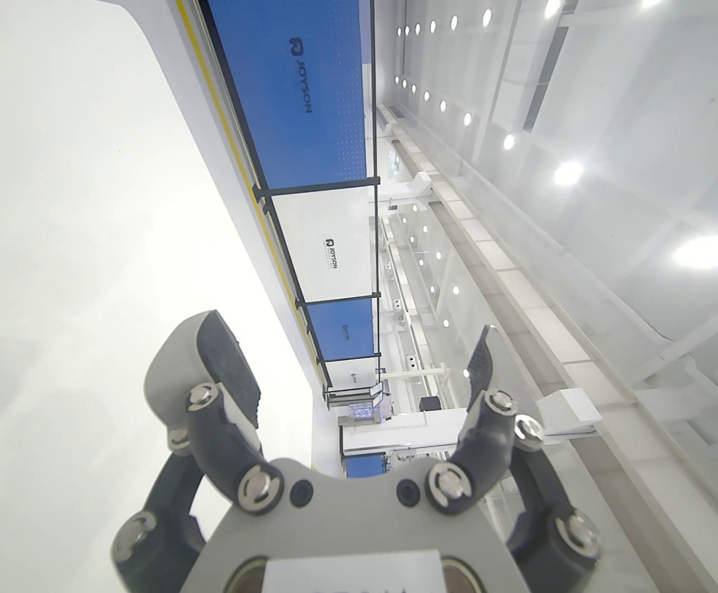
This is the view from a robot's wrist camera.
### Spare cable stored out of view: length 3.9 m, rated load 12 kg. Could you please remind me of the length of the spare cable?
3.9 m

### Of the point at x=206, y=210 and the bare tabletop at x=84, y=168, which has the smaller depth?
the bare tabletop at x=84, y=168

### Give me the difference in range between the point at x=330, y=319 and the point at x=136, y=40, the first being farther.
about 115.7 inches

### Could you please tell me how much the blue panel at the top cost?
I'm afraid the photo can't tell me what the panel cost.

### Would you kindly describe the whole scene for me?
A two-fingered gripper in grey and black reaches up from the bottom of a view that looks turned on its side. To the left is a broad, plain white surface, and beyond it runs a row of blue and white panels in black frames. The right side shows a bright white interior with many round ceiling lights.

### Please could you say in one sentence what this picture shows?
It shows an open robot gripper in a bright, white indoor space, with a blank white surface on one side and a line of blue and white partitions beyond it.

